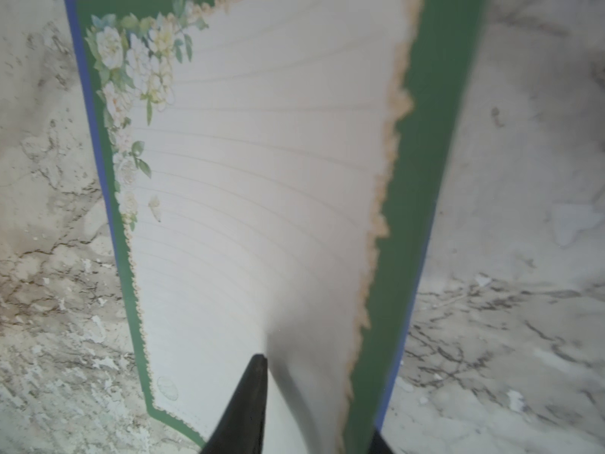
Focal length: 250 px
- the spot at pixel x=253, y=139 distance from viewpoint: 10.7 cm.
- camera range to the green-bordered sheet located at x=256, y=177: 11.1 cm.
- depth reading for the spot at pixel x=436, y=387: 13.0 cm.
